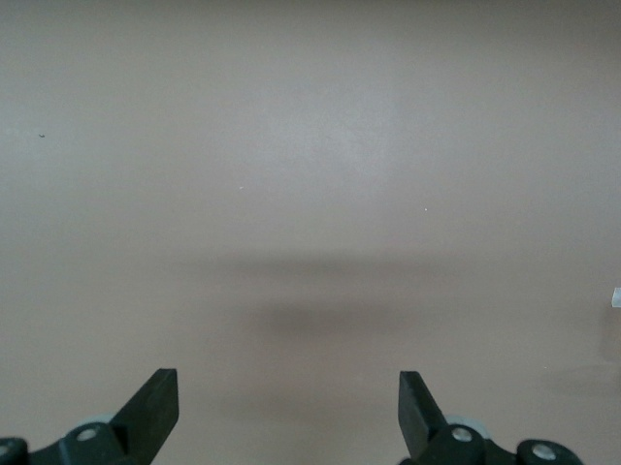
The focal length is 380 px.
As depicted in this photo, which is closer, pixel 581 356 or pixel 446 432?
pixel 446 432

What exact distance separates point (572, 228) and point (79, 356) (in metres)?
0.79

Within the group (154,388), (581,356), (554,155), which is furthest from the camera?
(581,356)

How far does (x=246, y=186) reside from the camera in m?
0.56

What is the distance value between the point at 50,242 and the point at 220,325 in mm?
297

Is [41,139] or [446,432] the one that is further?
[41,139]

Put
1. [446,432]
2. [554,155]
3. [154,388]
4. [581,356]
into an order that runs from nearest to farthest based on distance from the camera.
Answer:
[446,432]
[154,388]
[554,155]
[581,356]

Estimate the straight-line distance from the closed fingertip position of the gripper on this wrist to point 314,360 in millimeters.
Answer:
448

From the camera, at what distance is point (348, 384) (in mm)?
595

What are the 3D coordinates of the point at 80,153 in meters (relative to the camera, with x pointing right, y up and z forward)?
(-0.353, 0.126, 0.564)

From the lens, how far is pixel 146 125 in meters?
0.55

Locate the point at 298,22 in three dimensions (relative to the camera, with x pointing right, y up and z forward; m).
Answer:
(-0.021, 0.300, 0.523)

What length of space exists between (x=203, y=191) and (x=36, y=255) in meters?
0.29

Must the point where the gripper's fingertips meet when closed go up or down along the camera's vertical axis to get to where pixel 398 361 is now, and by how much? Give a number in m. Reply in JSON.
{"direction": "down", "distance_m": 0.133}

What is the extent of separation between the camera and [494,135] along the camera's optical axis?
53.2cm

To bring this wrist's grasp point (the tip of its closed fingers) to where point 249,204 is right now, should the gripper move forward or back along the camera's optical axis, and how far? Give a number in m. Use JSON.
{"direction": "forward", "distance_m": 0.398}

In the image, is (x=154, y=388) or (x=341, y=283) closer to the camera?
(x=154, y=388)

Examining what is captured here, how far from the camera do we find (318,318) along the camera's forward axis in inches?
22.91

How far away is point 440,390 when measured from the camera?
0.59 m

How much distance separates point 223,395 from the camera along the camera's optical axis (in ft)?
1.99

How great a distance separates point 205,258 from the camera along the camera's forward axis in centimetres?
57.7

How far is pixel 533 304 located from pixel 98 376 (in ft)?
2.29

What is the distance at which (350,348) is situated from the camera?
1.923 feet

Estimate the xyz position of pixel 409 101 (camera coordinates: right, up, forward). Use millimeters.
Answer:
(137, 192, 531)

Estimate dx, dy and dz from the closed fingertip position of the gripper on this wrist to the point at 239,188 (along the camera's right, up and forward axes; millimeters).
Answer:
(-100, 134, 396)

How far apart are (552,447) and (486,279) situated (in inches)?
19.99

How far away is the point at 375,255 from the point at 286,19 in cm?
35.9
